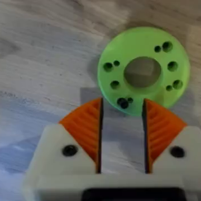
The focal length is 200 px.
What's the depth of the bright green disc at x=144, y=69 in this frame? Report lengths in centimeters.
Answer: approx. 21 cm
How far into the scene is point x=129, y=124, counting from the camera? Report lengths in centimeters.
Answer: approx. 24 cm
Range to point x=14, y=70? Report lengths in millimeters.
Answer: approx. 229 mm
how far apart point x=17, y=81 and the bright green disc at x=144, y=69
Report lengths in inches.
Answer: approx. 5 in
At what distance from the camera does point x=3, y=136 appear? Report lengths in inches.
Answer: approx. 10 in
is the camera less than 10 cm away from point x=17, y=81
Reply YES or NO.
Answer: NO
